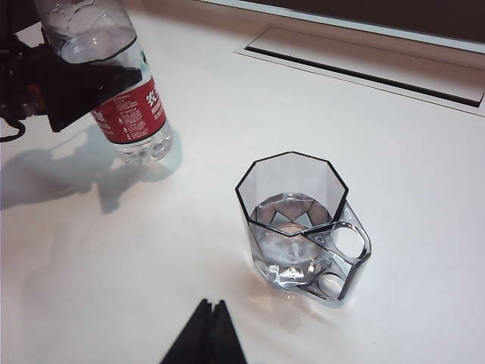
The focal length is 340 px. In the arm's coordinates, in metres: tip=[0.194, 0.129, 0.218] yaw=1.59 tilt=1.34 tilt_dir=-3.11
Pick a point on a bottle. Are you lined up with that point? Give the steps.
Bottle: at (86, 30)
Spot straight below the gripper: below the image
Gap right in the image ≈ -0.123 m
Gap up in the image ≈ 0.236 m
Image right, in the arm's axes = (cos(yaw), sin(yaw)) = (cos(1.59), sin(1.59)) = (-0.019, 1.000)
Image up, in the arm's axes = (-sin(yaw), cos(yaw)) = (-1.000, -0.019)
Move = gap right · image right + gap up · image up = -0.123 · (-0.019, 1.000) + 0.236 · (-1.000, -0.019) = (-0.234, -0.127) m
Goal = tip + move = (0.194, 0.129) + (-0.234, -0.127) = (-0.040, 0.002) m
Length of the move = √((-0.234)² + (-0.127)²) = 0.266 m
Lined up (within 0.02 m)? 0.266 ≥ 0.02, so no
